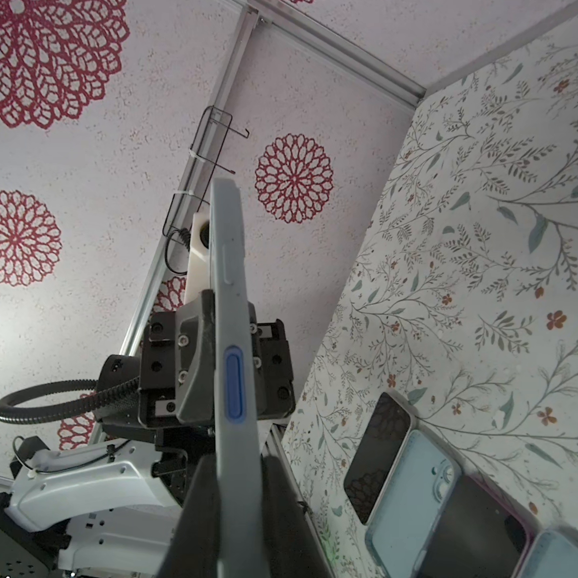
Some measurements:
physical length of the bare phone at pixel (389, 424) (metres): 0.147
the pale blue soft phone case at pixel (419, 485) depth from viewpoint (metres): 0.370
